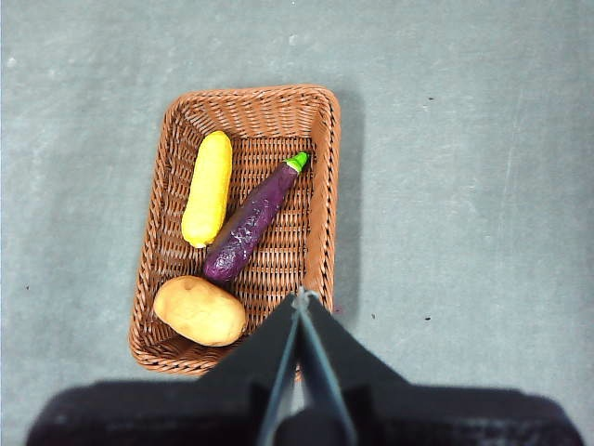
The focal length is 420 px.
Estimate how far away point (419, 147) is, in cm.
46.7
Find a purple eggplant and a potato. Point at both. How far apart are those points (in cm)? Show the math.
Purple eggplant: at (234, 245), depth ≈ 41.0 cm
Potato: at (195, 307), depth ≈ 38.6 cm
Gap in the image plane ≈ 6.4 cm
Depth gap = 41.0 − 38.6 = 2.4 cm
Distance = √(gap in the image plane² + depth gap²) = √(6.4² + 2.4²) = 6.8 cm
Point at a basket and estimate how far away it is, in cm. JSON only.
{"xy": [271, 123], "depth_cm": 46.9}
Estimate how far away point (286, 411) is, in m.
0.100
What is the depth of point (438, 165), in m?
0.458
